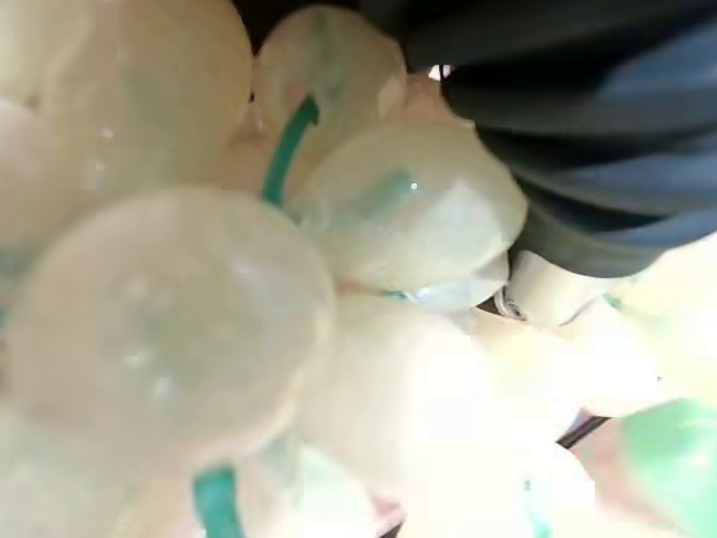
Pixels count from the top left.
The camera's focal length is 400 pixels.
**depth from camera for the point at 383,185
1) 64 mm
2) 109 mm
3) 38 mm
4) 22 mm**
1)

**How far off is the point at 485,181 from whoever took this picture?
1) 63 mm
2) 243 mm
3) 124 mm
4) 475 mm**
1)

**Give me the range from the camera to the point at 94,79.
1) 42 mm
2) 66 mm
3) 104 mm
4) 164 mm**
2)

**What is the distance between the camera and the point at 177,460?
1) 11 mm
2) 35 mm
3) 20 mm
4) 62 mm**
4)

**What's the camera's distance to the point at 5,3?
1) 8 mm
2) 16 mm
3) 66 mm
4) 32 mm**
3)

